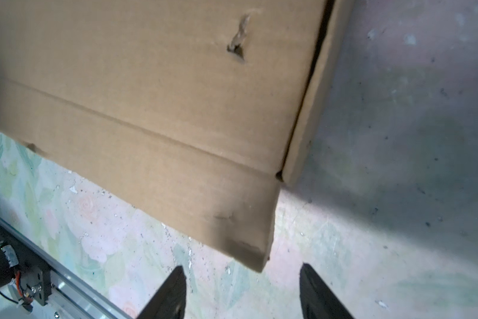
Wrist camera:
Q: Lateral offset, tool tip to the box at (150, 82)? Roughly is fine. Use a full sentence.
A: To be in line with the box at (150, 82), the fingertips should slide 2 inches left.
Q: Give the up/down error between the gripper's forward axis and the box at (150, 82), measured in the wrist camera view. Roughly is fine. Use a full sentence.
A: In the gripper frame, the vertical correction needed to align with the box at (150, 82) is 3 inches up.
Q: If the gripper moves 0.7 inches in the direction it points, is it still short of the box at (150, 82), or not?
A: yes
